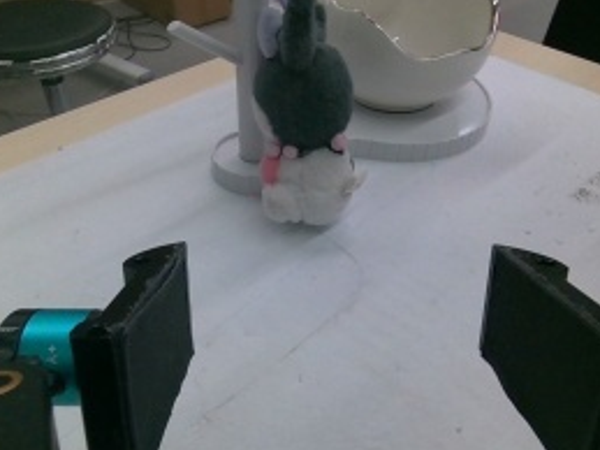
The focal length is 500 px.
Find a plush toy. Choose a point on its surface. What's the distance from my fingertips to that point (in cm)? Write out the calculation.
Where the fingertips would meet: pixel (332, 288), depth ≈ 11.4 cm
Plush toy: pixel (302, 89), depth ≈ 25.9 cm
Forward = object depth − fingertip depth = 25.9 − 11.4 = 14.5 cm
Right of the fingertips ≈ -0.3 cm
Down from the fingertips ≈ -9.3 cm
Total distance = √(forward² + right² + down²) = √(14.5² + (-0.3)² + (-9.3)²) = 17.2 cm
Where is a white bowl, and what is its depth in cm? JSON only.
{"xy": [411, 24], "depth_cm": 41.2}
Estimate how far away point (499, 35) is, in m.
0.578
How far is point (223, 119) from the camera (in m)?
0.401
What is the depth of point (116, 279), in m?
0.279
